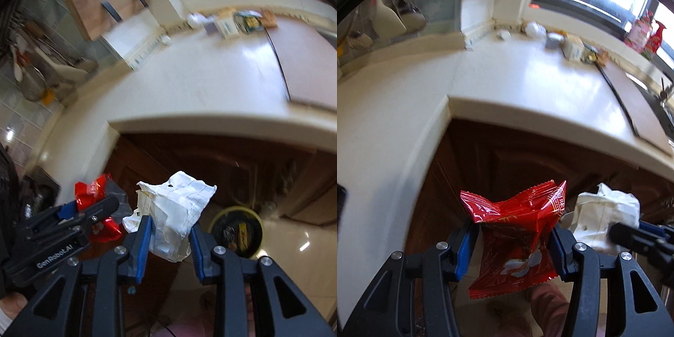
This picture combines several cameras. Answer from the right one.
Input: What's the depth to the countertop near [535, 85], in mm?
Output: 222 millimetres
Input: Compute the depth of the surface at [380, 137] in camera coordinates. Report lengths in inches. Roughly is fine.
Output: 6 inches
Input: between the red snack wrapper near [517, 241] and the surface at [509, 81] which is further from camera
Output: the surface at [509, 81]
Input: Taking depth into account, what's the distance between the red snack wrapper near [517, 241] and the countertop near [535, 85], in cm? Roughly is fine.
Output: 22 centimetres
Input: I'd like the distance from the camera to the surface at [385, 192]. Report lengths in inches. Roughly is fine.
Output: 5 inches
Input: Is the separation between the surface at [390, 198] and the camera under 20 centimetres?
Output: yes
